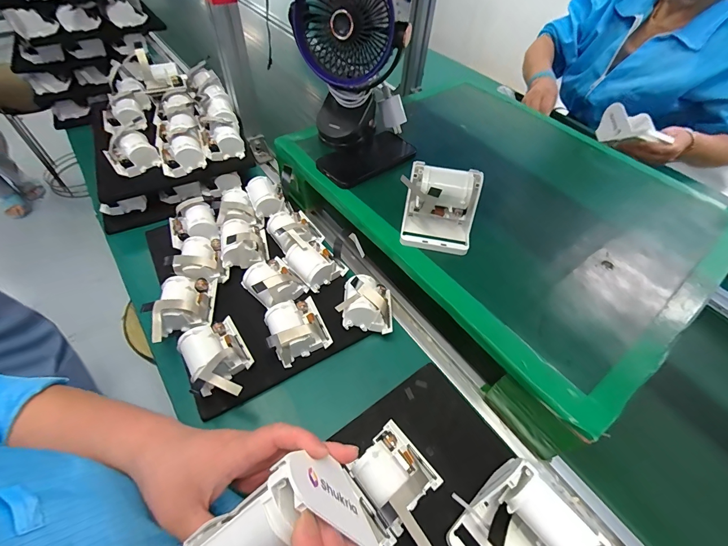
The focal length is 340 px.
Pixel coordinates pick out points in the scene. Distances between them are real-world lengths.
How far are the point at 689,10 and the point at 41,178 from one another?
2735mm

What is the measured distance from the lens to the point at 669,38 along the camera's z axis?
76.9 cm

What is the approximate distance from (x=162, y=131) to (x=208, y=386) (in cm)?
48.4

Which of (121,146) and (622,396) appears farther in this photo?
(121,146)

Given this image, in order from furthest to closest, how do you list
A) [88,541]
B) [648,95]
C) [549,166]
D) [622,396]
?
[648,95] > [549,166] > [622,396] > [88,541]

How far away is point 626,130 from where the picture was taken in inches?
26.89

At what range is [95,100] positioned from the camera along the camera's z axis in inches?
30.94

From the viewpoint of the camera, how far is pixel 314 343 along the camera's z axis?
1.462ft

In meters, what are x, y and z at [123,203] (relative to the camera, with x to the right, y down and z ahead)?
(-0.411, -0.119, 0.580)

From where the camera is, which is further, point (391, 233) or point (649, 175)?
point (649, 175)

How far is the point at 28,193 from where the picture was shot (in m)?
1.880

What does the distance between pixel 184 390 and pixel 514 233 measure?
71.4 centimetres

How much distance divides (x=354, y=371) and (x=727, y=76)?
0.987 m

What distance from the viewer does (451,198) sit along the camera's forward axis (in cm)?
42.7

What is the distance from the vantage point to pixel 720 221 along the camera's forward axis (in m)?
0.529

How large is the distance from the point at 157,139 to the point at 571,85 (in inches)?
39.80

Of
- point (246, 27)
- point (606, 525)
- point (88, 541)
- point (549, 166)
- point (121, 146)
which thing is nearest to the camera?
point (88, 541)

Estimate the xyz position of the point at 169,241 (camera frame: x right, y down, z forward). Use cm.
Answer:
(-31.9, -5.1, 55.6)

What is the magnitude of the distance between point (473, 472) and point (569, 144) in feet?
2.080

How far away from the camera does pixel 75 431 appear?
282 millimetres

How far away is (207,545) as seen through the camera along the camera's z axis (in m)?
0.197

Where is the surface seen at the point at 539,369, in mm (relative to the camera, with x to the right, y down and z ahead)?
(185, 101, 358)

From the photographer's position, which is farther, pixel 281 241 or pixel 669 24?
pixel 669 24
